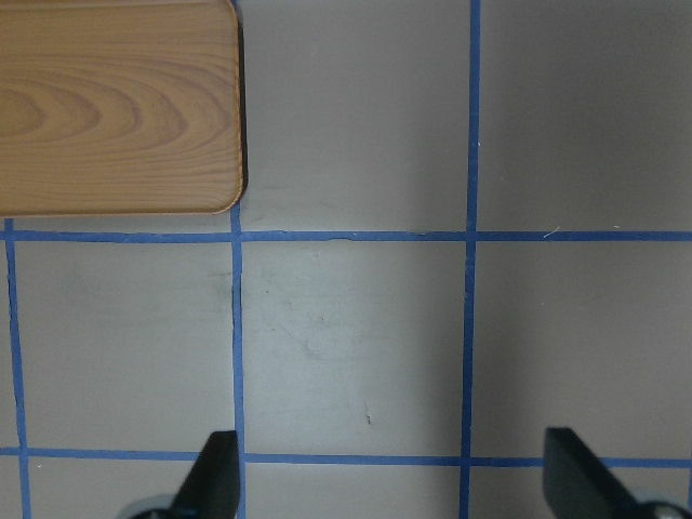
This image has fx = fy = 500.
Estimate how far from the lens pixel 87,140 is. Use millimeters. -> 510 millimeters
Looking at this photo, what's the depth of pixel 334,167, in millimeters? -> 506 millimeters
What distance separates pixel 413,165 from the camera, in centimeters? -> 50.3 centimeters
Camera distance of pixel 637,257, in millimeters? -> 503 millimeters
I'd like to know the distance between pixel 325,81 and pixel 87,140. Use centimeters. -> 25.1 centimeters
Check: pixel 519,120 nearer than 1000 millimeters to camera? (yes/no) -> Yes
